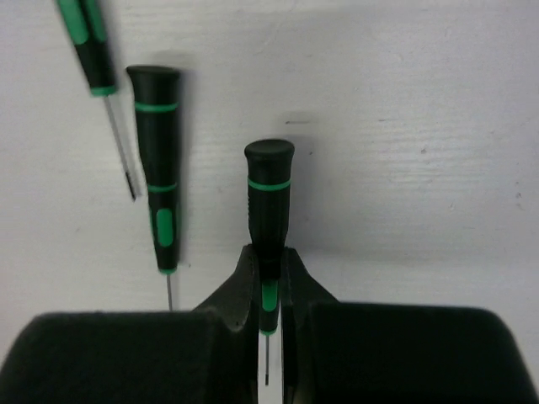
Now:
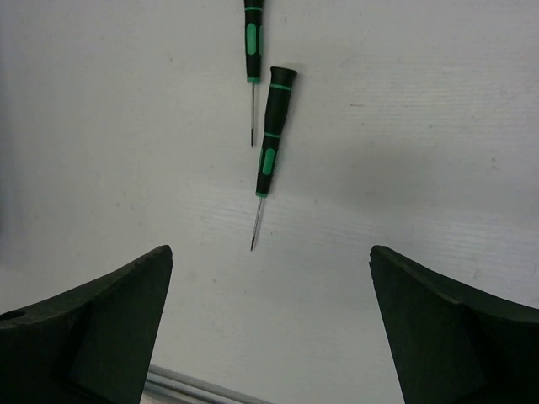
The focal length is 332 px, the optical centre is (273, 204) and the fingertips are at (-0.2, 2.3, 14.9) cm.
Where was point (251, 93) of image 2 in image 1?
[106, 112]
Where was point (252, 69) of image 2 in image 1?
[95, 73]
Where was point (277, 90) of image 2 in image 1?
[149, 116]
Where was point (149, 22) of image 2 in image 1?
out of view
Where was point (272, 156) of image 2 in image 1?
[169, 220]
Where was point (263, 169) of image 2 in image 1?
[159, 240]
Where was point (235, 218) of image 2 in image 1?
[135, 306]
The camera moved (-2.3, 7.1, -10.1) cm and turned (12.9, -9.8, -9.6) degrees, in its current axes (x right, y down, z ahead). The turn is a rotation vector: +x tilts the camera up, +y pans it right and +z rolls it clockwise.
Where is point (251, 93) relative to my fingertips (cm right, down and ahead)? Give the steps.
In image 1: (106, 112)
Lens distortion: small
Without the rotation = (106, 112) rotated by (-12.9, 9.8, 9.6) degrees = (187, 173)
Parallax in y = 173 - 93 = 80 px
Pixels from centre = 173 - 204 = -31 px
Depth = (focal length * move down - pixels from centre * move ahead) / parallax = (332 * 7.1 - (-31) * (-10.1)) / 80 = (2357.2 - 313.1) / 80 = 2044.1 / 80 = 25.6 cm
Right of the camera = (x - centre x) * depth / focal length = (251 - 273) * 25.6 / 332 = -1.7 cm
Down from the camera = (y - centre y) * depth / focal length = (93 - 204) * 25.6 / 332 = -8.6 cm
From the fingertips = (right, down, depth) - fingertips = (-1.7, -8.6, 25.6) - (-0.2, 2.3, 14.9) = (-1.5, -10.9, 10.7) cm
Between the fingers? no
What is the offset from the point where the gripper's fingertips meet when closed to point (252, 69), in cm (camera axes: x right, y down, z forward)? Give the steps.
In image 1: (95, 73)
Lens distortion: small
Without the rotation = (95, 73) rotated by (-12.9, 9.8, 9.6) degrees = (186, 140)
Parallax in y = 140 - 69 = 71 px
Pixels from centre = 140 - 204 = -64 px
Depth = (focal length * move down - pixels from centre * move ahead) / parallax = (332 * 7.1 - (-64) * (-10.1)) / 71 = (2357.2 - 646.4) / 71 = 1710.8 / 71 = 24.1 cm
Right of the camera = (x - centre x) * depth / focal length = (252 - 273) * 24.1 / 332 = -1.5 cm
Down from the camera = (y - centre y) * depth / focal length = (69 - 204) * 24.1 / 332 = -9.8 cm
From the fingertips = (right, down, depth) - fingertips = (-1.5, -9.8, 24.1) - (-0.2, 2.3, 14.9) = (-1.3, -12.1, 9.2) cm
Between the fingers? no
